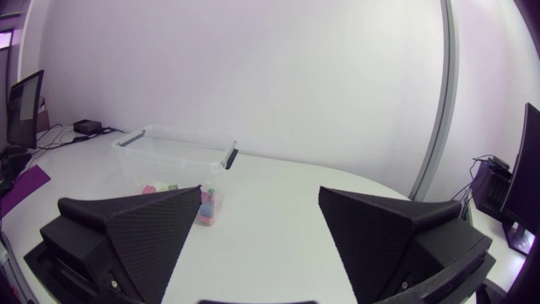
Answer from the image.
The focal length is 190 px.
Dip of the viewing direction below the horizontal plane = 22°
